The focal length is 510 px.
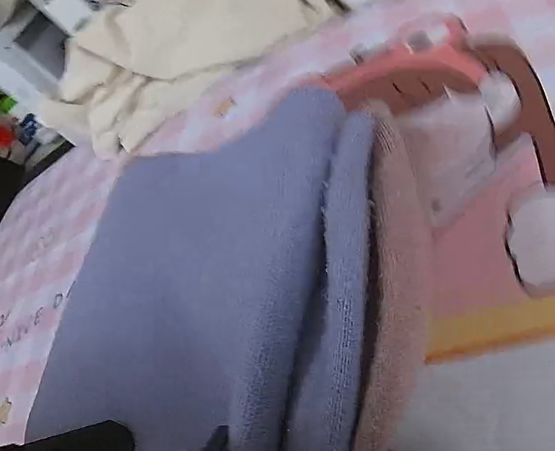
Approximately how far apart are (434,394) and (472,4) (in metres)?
0.244

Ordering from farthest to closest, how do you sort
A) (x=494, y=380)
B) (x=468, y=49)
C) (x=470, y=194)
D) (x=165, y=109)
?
1. (x=165, y=109)
2. (x=468, y=49)
3. (x=470, y=194)
4. (x=494, y=380)

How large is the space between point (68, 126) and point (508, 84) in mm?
432

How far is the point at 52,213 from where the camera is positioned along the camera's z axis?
0.522 m

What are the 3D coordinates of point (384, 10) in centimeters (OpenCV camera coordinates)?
(7.4, -15.7, 34.4)

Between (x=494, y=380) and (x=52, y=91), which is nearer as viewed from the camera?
(x=494, y=380)

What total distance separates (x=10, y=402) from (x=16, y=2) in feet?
1.411

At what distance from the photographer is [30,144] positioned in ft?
2.464

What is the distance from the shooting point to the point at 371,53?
0.317 meters

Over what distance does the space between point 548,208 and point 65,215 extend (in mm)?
442

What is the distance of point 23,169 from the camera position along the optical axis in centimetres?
72.7

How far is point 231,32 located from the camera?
1.332ft

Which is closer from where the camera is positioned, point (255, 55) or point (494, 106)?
point (494, 106)

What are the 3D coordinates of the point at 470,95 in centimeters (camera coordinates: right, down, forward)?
(9.4, -6.7, 24.0)

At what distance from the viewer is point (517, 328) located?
0.159 meters

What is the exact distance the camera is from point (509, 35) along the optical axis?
0.251m

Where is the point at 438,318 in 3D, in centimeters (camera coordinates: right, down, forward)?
(5.9, 3.3, 18.1)

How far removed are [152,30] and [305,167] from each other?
327mm

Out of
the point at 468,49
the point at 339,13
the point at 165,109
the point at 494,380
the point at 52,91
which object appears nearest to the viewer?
the point at 494,380

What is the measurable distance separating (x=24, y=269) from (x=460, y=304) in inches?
17.64

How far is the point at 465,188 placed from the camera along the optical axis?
209mm

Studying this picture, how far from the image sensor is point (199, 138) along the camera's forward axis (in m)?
0.388

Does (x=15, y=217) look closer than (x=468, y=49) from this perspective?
No
